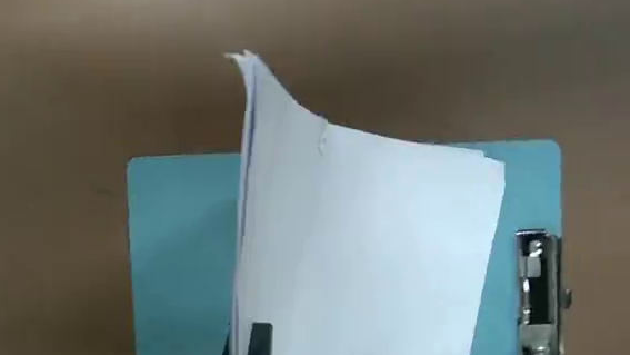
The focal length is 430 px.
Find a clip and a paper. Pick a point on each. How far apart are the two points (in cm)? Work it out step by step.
Clip: at (540, 302), depth ≈ 29.4 cm
Paper: at (363, 279), depth ≈ 28.2 cm
Difference across the image ≈ 12.6 cm
Depth difference = 29.4 − 28.2 = 1.2 cm
Distance = √(difference across the image² + depth difference²) = √(12.6² + 1.2²) = 12.7 cm
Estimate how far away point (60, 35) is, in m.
0.32
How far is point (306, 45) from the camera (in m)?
0.31
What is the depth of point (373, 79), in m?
0.30
